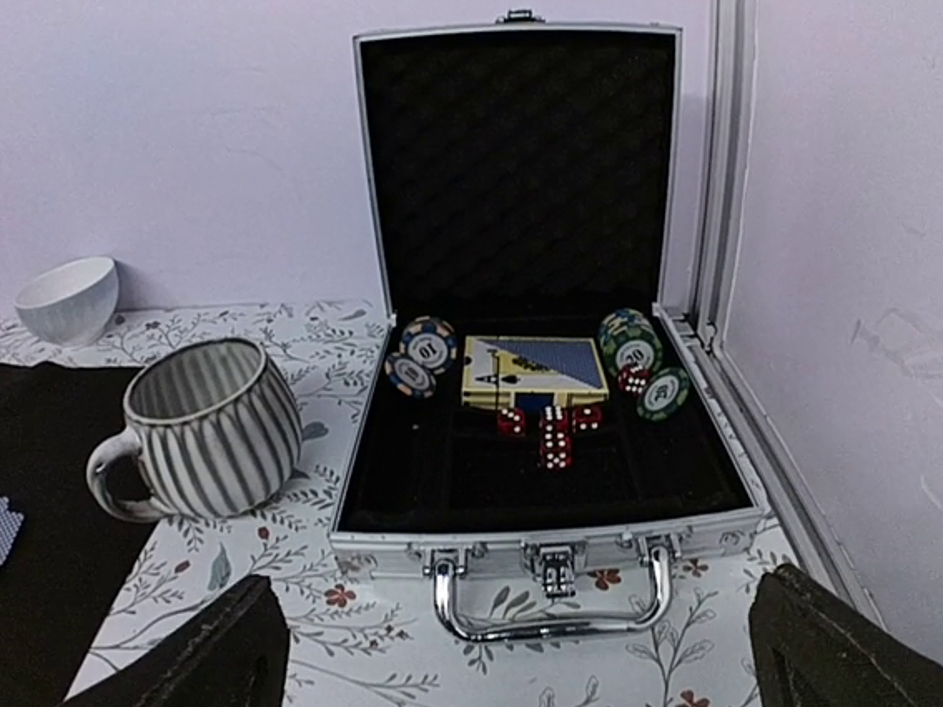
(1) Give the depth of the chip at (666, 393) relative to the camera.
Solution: 13.4 inches
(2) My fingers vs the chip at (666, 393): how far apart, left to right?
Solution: right: 3.7 inches
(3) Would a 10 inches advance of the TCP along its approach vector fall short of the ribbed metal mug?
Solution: no
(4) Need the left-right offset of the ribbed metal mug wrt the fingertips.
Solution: left: 5.7 inches
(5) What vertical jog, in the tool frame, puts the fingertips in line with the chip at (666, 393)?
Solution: down: 3.9 inches
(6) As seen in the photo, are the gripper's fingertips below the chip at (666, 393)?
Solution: yes
